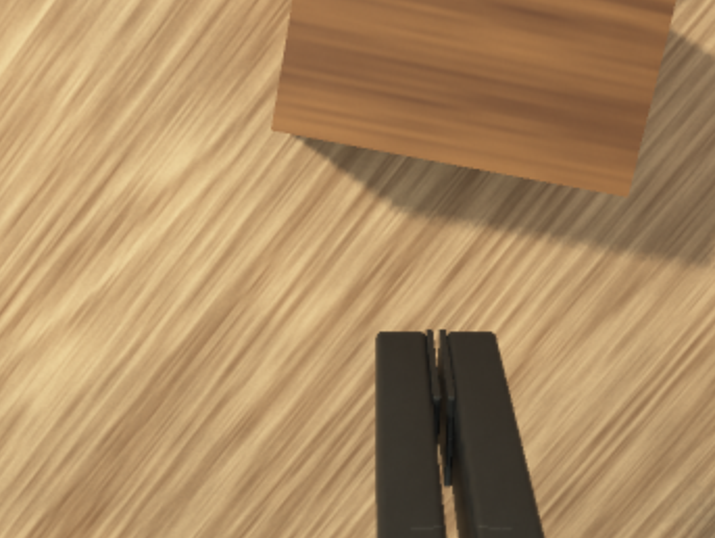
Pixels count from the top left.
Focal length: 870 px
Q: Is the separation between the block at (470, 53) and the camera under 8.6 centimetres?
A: no
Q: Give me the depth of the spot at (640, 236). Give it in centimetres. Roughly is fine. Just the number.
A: 23
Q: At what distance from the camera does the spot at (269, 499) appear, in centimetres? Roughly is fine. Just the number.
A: 24
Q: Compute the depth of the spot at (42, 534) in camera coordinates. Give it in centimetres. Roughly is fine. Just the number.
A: 24
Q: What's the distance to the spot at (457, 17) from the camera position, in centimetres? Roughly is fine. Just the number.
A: 18
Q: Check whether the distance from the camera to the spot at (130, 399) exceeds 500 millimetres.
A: no
